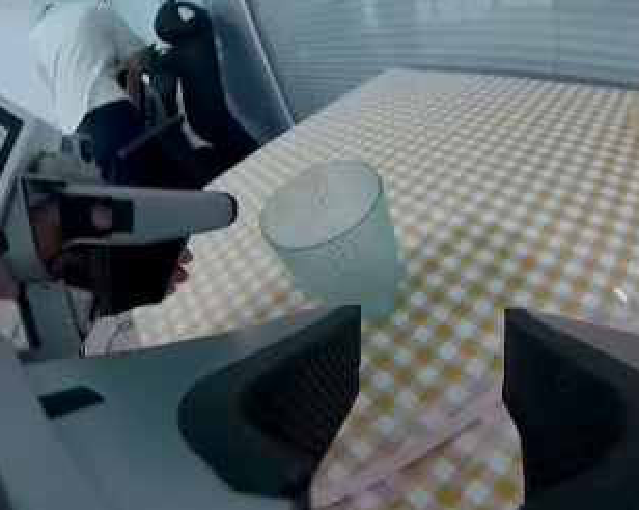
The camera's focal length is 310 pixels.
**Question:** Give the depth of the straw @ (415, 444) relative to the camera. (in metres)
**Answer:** 0.178

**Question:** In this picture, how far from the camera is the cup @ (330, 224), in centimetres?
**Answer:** 23.1

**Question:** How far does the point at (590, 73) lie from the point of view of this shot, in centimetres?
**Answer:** 30.1

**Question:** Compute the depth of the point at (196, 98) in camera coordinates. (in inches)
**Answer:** 49.7

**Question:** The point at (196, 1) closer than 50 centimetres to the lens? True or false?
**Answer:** False

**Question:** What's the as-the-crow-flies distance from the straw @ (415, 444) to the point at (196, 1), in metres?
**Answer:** 1.590

